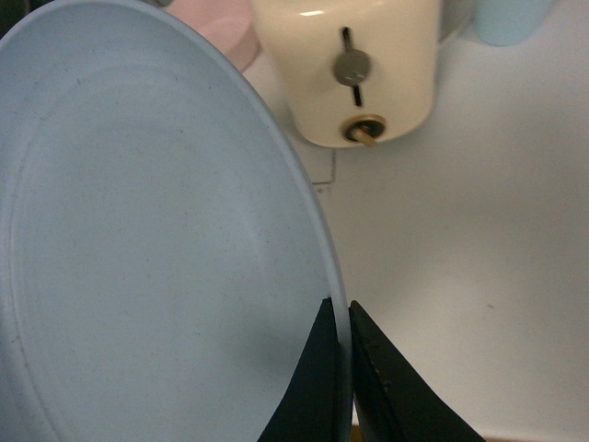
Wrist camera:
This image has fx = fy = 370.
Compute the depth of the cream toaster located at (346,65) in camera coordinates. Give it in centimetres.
approx. 22.3 centimeters
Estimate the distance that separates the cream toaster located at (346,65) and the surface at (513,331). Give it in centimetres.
approx. 22.8 centimeters
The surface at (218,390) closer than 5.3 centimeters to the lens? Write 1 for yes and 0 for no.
0
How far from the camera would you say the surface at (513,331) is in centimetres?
approx. 27.4 centimeters
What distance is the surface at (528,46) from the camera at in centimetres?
approx. 34.2 centimeters
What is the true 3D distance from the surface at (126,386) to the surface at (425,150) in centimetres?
approx. 29.5 centimeters
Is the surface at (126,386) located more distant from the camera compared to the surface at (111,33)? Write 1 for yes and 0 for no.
1
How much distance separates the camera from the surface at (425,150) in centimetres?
approx. 33.3 centimeters
